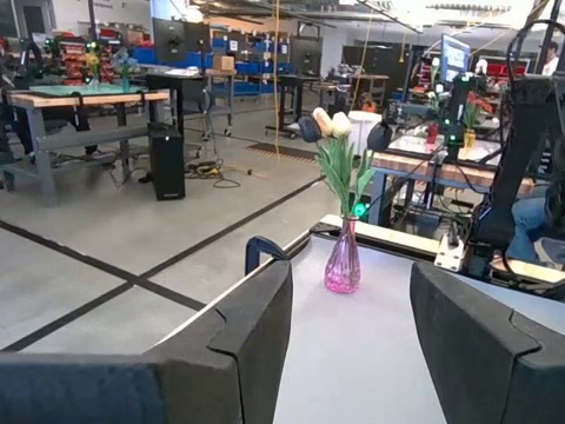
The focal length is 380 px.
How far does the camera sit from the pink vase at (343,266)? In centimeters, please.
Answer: 70.3 centimeters.
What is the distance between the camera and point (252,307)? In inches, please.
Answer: 3.0 inches.
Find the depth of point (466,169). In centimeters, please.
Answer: 166.3 centimeters.
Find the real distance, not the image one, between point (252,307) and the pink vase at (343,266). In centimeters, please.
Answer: 64.5 centimeters.
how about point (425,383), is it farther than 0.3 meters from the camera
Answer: Yes.
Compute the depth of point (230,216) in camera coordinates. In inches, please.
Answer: 129.0 inches.
